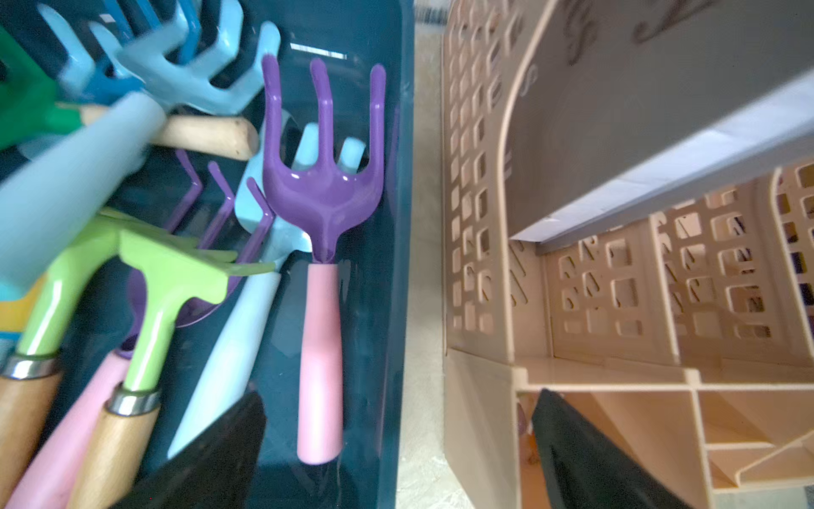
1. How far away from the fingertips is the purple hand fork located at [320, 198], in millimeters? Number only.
125
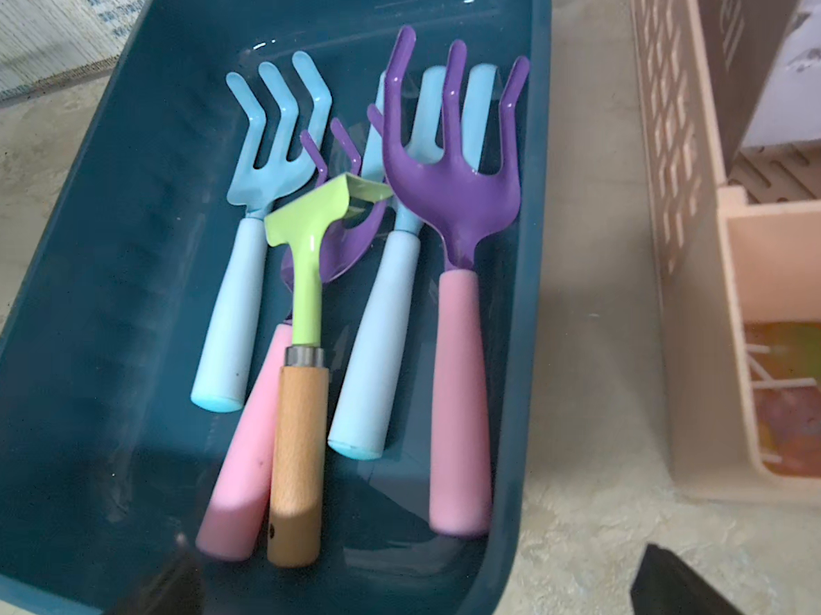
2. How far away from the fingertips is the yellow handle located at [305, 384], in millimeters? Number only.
131
